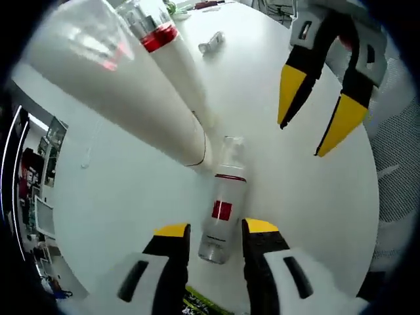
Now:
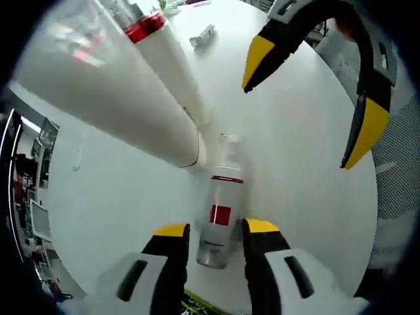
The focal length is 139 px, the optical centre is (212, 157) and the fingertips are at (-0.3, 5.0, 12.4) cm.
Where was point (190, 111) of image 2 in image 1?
[198, 115]
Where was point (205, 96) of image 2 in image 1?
[212, 100]
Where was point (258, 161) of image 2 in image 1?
[261, 162]
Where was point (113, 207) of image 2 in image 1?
[118, 205]
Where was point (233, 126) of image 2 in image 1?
[238, 129]
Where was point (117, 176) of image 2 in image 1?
[125, 175]
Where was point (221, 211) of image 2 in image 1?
[224, 206]
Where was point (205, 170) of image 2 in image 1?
[210, 170]
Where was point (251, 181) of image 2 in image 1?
[254, 180]
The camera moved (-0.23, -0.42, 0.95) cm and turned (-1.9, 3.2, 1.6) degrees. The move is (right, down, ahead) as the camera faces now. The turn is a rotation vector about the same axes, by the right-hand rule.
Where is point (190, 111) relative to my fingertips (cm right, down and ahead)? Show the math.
Match in image 1: (198, 115)
Lens distortion: small
With the camera's turn undone = (198, 115) rotated by (1.9, -3.2, -1.6) degrees = (189, 110)
Parallax in x = 189 − 190 = -1 px, too small to triangulate
Depth ≈ 13.0 cm
Right of the camera ≈ -2.1 cm
Down from the camera ≈ -4.5 cm
From the fingertips = (right, down, depth) − fingertips = (-2.1, -4.5, 13.0) − (-0.3, 5.0, 12.4) = (-1.8, -9.5, 0.6) cm
Between the fingers? no
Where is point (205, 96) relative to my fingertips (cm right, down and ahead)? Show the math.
Match in image 1: (212, 100)
Lens distortion: small
With the camera's turn undone = (212, 100) rotated by (1.9, -3.2, -1.6) degrees = (202, 95)
Parallax in x = 202 − 205 = -3 px, too small to triangulate
Depth ≈ 17.5 cm
Right of the camera ≈ -1.0 cm
Down from the camera ≈ -8.4 cm
From the fingertips = (right, down, depth) − fingertips = (-1.0, -8.4, 17.5) − (-0.3, 5.0, 12.4) = (-0.7, -13.4, 5.1) cm
Between the fingers? no
